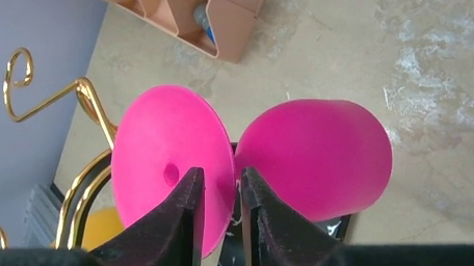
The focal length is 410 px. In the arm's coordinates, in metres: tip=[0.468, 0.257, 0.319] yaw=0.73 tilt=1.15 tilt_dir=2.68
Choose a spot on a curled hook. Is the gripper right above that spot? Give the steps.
Curled hook: at (82, 86)
Going straight down, the gripper lands at: (226, 172)
Offset right in the image ≈ -0.113 m
Offset up in the image ≈ 0.050 m
Image right, in the arm's axes = (cos(yaw), sin(yaw)) = (cos(0.73), sin(0.73)) = (0.745, 0.667)
Image up, in the arm's axes = (-sin(yaw), cos(yaw)) = (-0.667, 0.745)
Move = offset right × image right + offset up × image up = -0.113 × (0.745, 0.667) + 0.050 × (-0.667, 0.745) = (-0.118, -0.038) m
Target = tip + move = (0.468, 0.257) + (-0.118, -0.038) = (0.350, 0.219) m
Distance to move = √((-0.118)² + (-0.038)²) = 0.124 m
Lined up (within 0.02 m)? 0.124 ≥ 0.02, so no
